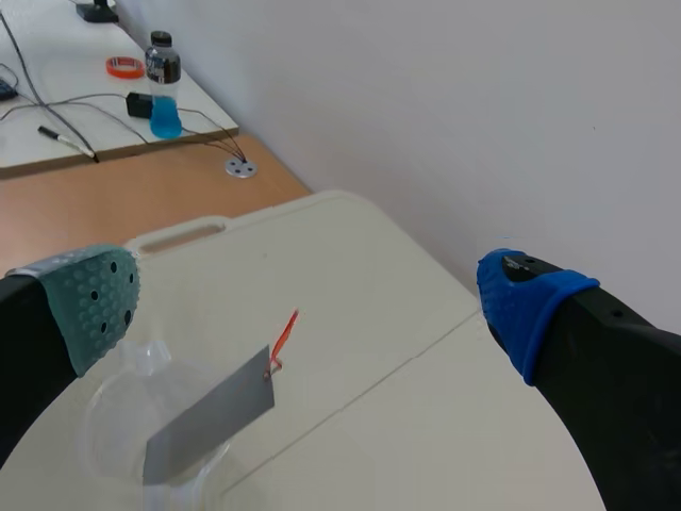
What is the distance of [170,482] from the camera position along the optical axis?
25.5cm

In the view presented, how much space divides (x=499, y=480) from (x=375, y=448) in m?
0.123

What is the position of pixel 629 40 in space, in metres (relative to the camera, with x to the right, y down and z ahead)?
(0.305, -0.229, 0.443)

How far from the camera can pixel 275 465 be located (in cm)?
34.9

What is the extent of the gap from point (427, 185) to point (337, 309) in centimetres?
32.9

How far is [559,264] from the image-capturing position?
1.927 feet

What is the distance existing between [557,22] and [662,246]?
29.3 centimetres

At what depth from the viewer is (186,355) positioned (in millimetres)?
397

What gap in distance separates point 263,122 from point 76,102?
43.1 centimetres

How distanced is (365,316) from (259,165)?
2.016ft

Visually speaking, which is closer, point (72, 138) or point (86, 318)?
point (86, 318)

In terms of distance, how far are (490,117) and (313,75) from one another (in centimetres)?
38.8

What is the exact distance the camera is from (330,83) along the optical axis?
79.3cm

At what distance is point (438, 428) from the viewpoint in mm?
409

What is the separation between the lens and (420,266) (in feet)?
1.842

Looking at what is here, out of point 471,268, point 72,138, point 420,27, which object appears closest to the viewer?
point 420,27

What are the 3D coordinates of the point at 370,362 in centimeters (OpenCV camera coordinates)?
(2.5, 11.6, 44.3)

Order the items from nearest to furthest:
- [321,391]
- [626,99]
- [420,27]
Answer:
1. [321,391]
2. [626,99]
3. [420,27]

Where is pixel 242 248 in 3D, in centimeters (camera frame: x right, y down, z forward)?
(-12.7, -0.6, 50.5)

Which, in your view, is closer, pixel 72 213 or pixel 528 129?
pixel 528 129

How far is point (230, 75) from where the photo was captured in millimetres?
1036

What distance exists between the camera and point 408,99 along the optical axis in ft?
2.224

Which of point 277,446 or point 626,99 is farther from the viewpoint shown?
point 626,99
